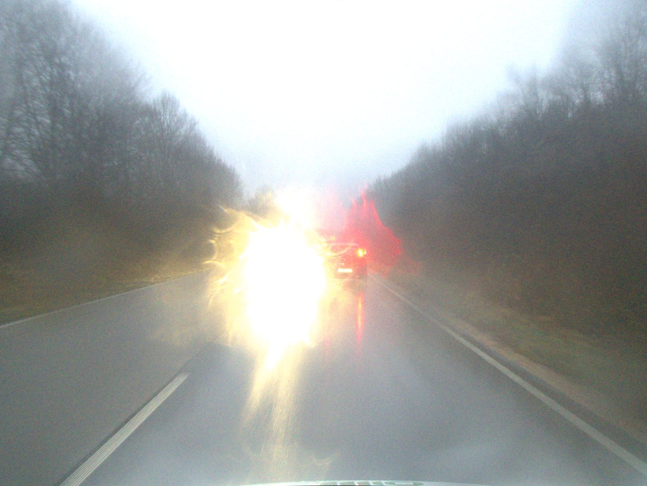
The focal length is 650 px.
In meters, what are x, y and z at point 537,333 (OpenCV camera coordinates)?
(3.52, 1.42, 10.69)

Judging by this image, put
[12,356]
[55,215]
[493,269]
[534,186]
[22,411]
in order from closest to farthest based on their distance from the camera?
1. [22,411]
2. [12,356]
3. [55,215]
4. [534,186]
5. [493,269]

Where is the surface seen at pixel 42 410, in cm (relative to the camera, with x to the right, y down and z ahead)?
(-256, 145, 601)

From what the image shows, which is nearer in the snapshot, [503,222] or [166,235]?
[503,222]

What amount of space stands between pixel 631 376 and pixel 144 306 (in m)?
10.9

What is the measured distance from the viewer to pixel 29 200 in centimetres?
2490

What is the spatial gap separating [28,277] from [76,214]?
23.8ft

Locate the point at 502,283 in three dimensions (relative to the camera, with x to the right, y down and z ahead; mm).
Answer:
(7591, 1633, 27457)

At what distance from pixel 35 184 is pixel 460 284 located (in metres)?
16.4

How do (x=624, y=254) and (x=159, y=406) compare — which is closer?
(x=159, y=406)

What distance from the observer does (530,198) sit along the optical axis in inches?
1062

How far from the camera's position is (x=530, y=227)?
74.7 feet

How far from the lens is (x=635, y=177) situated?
20.1 m

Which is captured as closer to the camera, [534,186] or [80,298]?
[80,298]

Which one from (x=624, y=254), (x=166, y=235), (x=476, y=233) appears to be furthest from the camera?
(x=166, y=235)

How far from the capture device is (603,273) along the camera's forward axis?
18853 millimetres

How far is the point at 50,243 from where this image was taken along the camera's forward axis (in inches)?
969

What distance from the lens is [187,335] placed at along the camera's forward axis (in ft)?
35.0

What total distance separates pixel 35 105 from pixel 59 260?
5.34 metres

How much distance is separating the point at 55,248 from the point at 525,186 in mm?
18788

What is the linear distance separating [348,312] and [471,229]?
15080mm

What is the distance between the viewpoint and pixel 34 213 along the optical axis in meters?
23.7

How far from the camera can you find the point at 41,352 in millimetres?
8675
